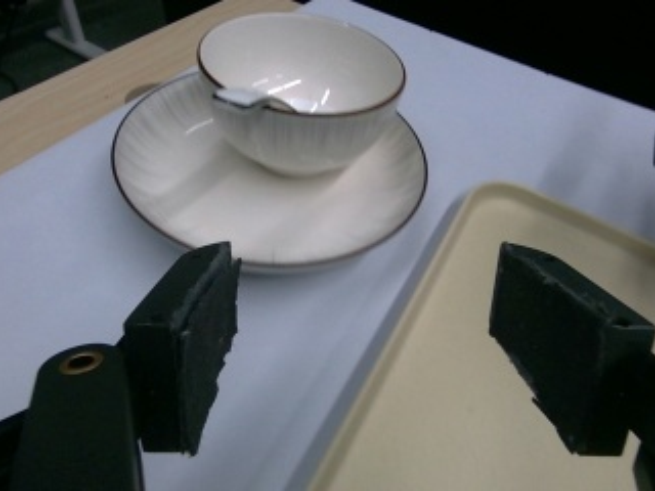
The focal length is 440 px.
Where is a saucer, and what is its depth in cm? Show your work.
Location: (297, 221)
Edge pixels: (112, 148), (412, 213)
Apparent span = sqrt((412 - 112)**2 + (213 - 148)**2) = 307 px
Real span ~ 16.9 cm
Depth = focal length * real span / apparent span = 440 * 16.9 / 307 = 24.2 cm
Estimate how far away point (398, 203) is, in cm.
26.0
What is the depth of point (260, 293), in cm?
22.8
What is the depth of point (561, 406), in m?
0.076
